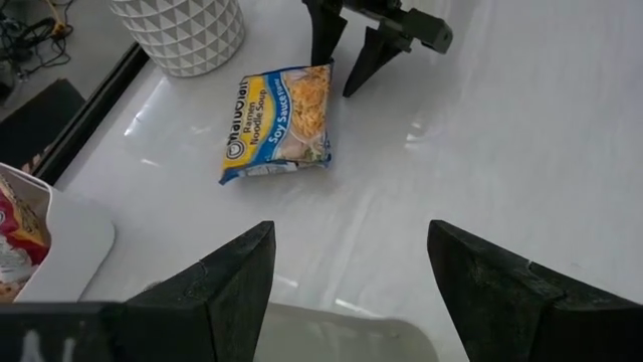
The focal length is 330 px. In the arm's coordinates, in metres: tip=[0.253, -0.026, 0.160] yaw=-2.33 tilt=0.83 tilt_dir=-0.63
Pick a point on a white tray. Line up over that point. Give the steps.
White tray: pixel (78, 225)
Spot straight below the gripper: (366, 303)
Offset right in the image ≈ -0.244 m
Offset up in the image ≈ 0.062 m
Image right, in the arm's axes = (cos(yaw), sin(yaw)) = (cos(-2.33), sin(-2.33)) = (-0.688, -0.725)
Image up, in the arm's axes = (-sin(yaw), cos(yaw)) = (0.725, -0.688)
Move = offset right × image right + offset up × image up = -0.244 × (-0.688, -0.725) + 0.062 × (0.725, -0.688) = (0.213, 0.134) m
New position = tip + move = (0.253, -0.026) + (0.213, 0.134) = (0.466, 0.108) m
Length of the move = √(0.213² + 0.134²) = 0.252 m
Lined up before the move (within 0.02 m)? 0.252 ≥ 0.02, so no
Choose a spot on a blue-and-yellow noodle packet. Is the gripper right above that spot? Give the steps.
Blue-and-yellow noodle packet: pixel (277, 139)
Spot straight below the gripper: (366, 303)
Offset right in the image ≈ -0.074 m
Offset up in the image ≈ 0.145 m
Image right, in the arm's axes = (cos(yaw), sin(yaw)) = (cos(-2.33), sin(-2.33)) = (-0.688, -0.725)
Image up, in the arm's axes = (-sin(yaw), cos(yaw)) = (0.725, -0.688)
Move = offset right × image right + offset up × image up = -0.074 × (-0.688, -0.725) + 0.145 × (0.725, -0.688) = (0.156, -0.046) m
New position = tip + move = (0.253, -0.026) + (0.156, -0.046) = (0.409, -0.072) m
Length of the move = √(0.156² + (-0.046)²) = 0.163 m
Lined up (within 0.02 m)? 0.163 ≥ 0.02, so no
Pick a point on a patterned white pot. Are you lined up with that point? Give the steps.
Patterned white pot: pixel (188, 31)
Spot straight below the gripper: (366, 303)
Offset right in the image ≈ -0.175 m
Offset up in the image ≈ 0.274 m
Image right, in the arm's axes = (cos(yaw), sin(yaw)) = (cos(-2.33), sin(-2.33)) = (-0.688, -0.725)
Image up, in the arm's axes = (-sin(yaw), cos(yaw)) = (0.725, -0.688)
Move = offset right × image right + offset up × image up = -0.175 × (-0.688, -0.725) + 0.274 × (0.725, -0.688) = (0.319, -0.062) m
New position = tip + move = (0.253, -0.026) + (0.319, -0.062) = (0.572, -0.088) m
Length of the move = √(0.319² + (-0.062)²) = 0.325 m
Lined up (within 0.02 m)? 0.325 ≥ 0.02, so no
